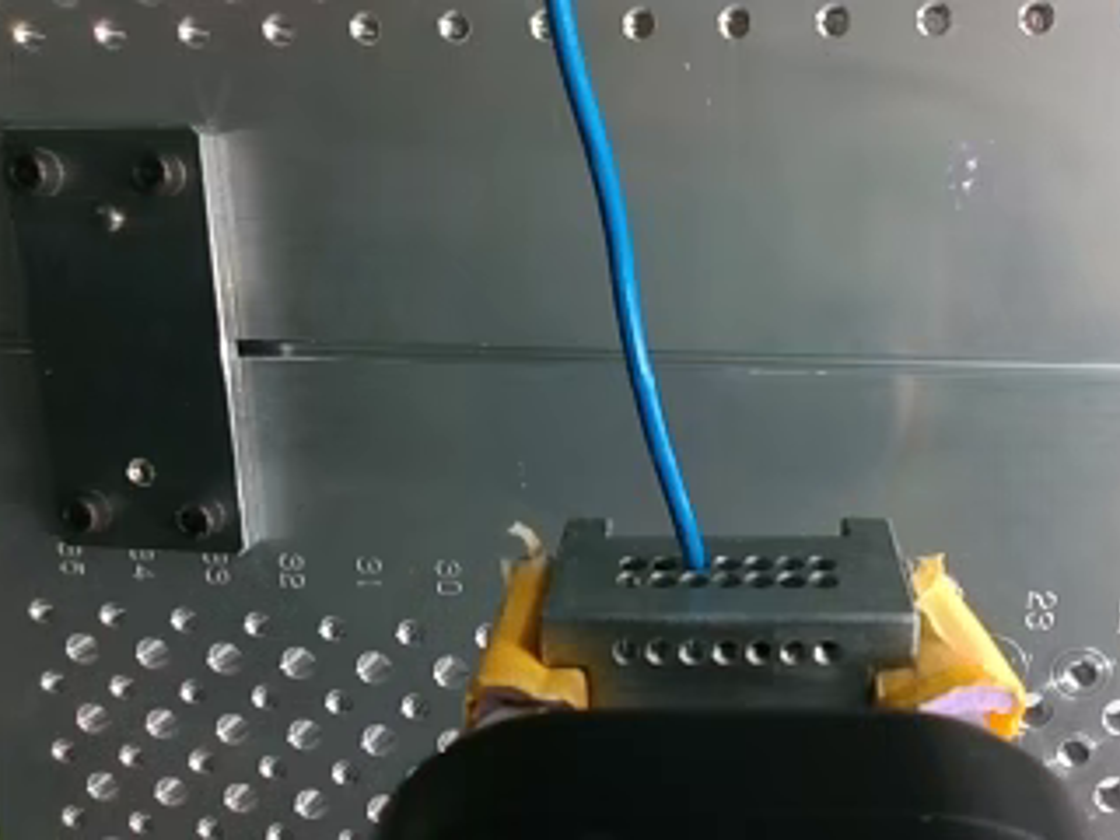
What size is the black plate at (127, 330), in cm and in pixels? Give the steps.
Physical size ≈ 9.7 cm
Edge pixels: (97, 132), (159, 547)
Apparent size = √((159 − 97)² + (547 − 132)²) = 420 px
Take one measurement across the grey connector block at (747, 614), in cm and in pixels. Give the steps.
Physical size ≈ 4.1 cm
Edge pixels: (540, 614), (915, 614)
Apparent size = 915 − 540 = 375 px
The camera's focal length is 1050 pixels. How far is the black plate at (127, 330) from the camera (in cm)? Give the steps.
Depth = focal length × physical size ÷ apparent size = 1050 × 9.7 ÷ 420 = 24.2 cm
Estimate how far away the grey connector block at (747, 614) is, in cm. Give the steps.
Depth = focal length × physical size ÷ apparent size = 1050 × 4.1 ÷ 375 = 11.5 cm
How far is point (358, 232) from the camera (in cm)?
23.9
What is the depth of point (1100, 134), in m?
0.213
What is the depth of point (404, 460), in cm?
25.1
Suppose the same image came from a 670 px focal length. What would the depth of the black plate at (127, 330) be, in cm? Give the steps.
Depth = focal length × physical size ÷ apparent size = 670 × 9.7 ÷ 420 = 15.5 cm
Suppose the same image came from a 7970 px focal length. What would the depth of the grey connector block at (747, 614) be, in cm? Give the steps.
Depth = focal length × physical size ÷ apparent size = 7970 × 4.1 ÷ 375 = 87.1 cm
